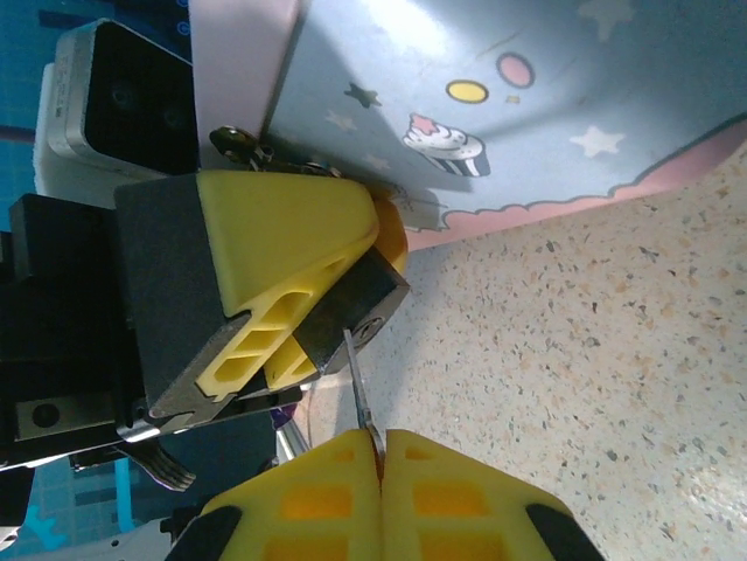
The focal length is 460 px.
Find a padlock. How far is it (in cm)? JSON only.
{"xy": [356, 306], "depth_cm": 11.0}
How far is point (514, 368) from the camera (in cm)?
19.2
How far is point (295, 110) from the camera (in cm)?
9.1
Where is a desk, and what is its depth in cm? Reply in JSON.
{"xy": [584, 351], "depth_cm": 15.7}
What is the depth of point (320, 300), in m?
0.113
